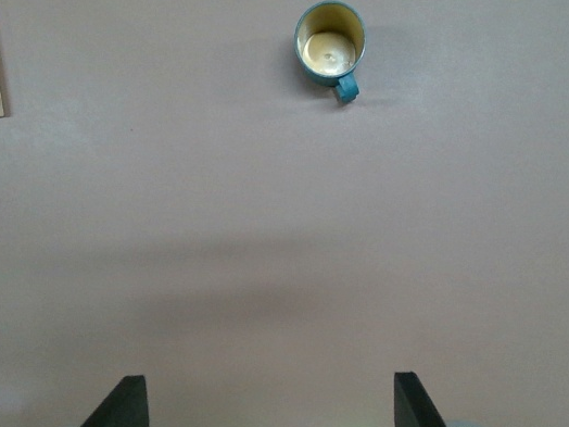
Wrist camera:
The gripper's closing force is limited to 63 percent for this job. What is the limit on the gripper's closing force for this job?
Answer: The closing force is limited to 63 percent.
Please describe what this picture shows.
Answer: The picture shows a blue mug with a pale interior on a plain, light greyish surface, with two dark gripper fingers visible at the bottom edge.
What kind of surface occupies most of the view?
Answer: It is a plain, smooth, light greyish surface.
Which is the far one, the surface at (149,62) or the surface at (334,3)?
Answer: The surface at (149,62).
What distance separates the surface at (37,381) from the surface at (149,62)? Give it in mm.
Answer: 538 mm.
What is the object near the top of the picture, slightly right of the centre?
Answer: It is a mug with a handle.
